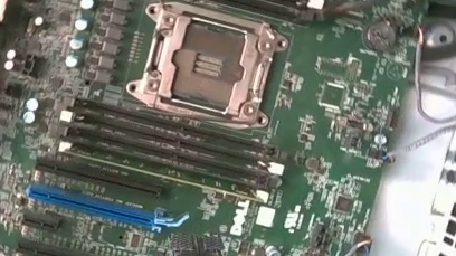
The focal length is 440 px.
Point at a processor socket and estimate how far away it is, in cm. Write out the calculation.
Location: (209, 60)
Opposite edges: (150, 52), (266, 80)
Size in pixels = sqrt((266 - 150)^2 + (80 - 52)^2) = 119 px
Actual size: about 8.4 cm
Depth = focal length * actual size / size in pixels = 440 * 8.4 / 119 = 31.1 cm
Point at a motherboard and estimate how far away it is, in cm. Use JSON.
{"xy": [180, 92], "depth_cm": 31.4}
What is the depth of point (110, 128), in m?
0.32
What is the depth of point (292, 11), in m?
0.31
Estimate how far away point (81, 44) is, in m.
0.30
